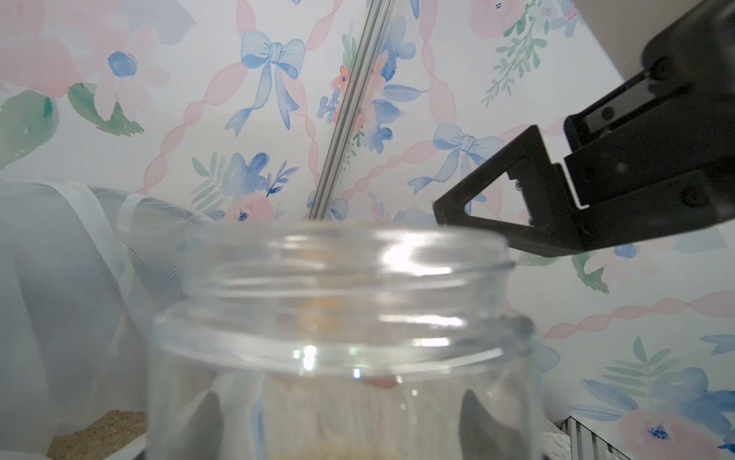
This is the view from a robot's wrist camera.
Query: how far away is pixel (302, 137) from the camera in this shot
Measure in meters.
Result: 0.681 meters
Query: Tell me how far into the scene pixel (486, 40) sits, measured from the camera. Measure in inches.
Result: 23.7 inches
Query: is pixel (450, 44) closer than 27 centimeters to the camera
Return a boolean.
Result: false
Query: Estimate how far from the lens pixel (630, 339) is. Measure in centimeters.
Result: 57.9 centimeters
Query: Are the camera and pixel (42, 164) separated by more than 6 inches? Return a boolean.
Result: true
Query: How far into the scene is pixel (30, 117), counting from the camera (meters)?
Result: 0.303 meters
